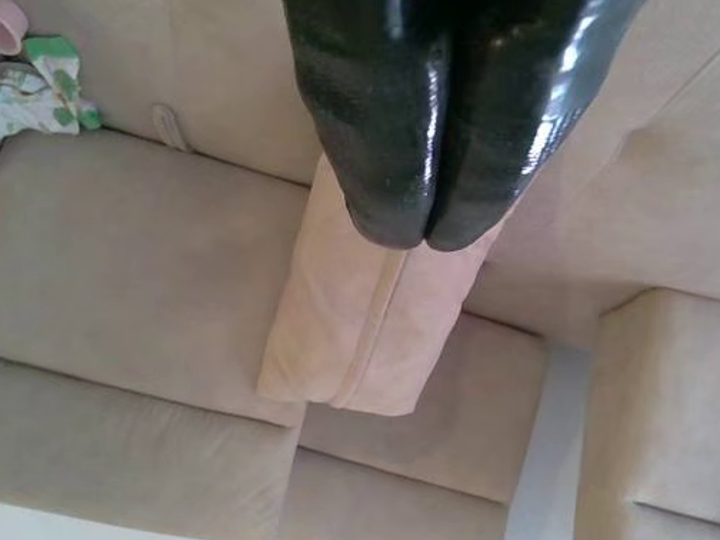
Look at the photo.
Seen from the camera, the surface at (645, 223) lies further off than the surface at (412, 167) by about 32.0 in.
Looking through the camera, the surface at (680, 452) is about 39.0 in away.
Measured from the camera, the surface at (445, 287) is 32.0 in away.
